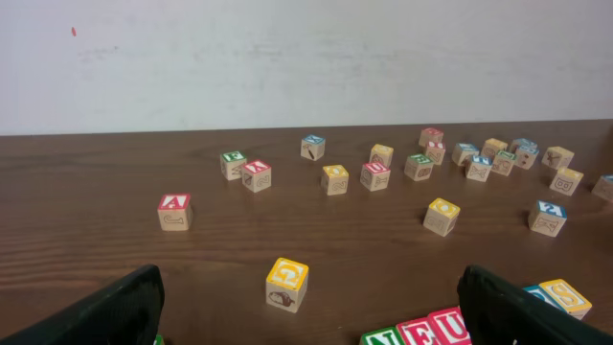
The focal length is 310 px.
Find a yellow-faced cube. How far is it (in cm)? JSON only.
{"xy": [443, 211], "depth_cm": 36.8}
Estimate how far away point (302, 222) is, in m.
0.380
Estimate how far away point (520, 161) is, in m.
0.545
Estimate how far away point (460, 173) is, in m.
0.513
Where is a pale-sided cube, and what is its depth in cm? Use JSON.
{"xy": [288, 276], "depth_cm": 27.0}
